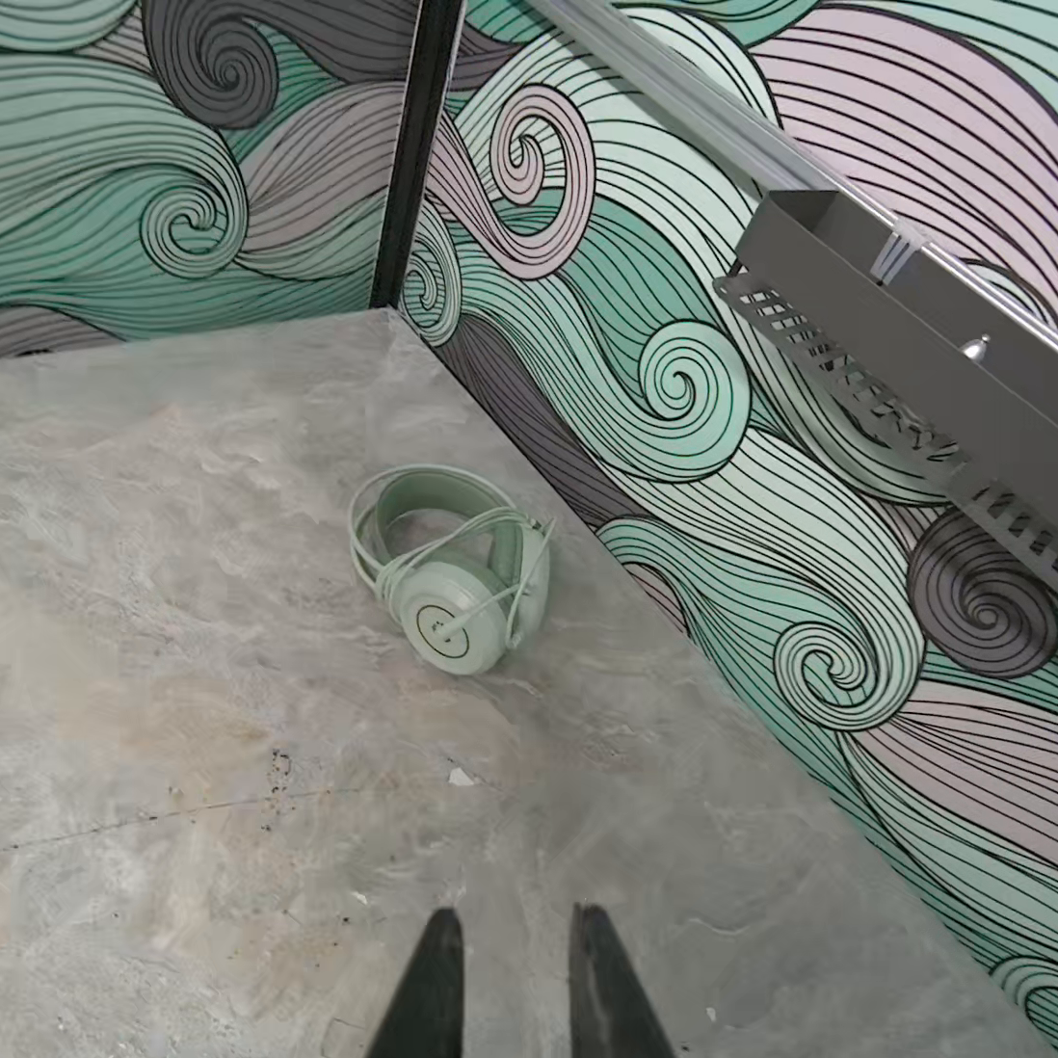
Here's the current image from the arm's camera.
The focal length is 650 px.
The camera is 0.492 meters above the tabletop.
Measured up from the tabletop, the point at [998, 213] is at 0.428 meters.
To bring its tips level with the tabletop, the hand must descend 0.393 meters.
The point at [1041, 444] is 0.380 meters above the tabletop.
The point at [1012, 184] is 0.444 meters above the tabletop.
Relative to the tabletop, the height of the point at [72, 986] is 0.000 meters.
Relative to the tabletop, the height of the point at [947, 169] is 0.432 meters.
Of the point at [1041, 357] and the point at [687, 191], the point at [687, 191] is lower.
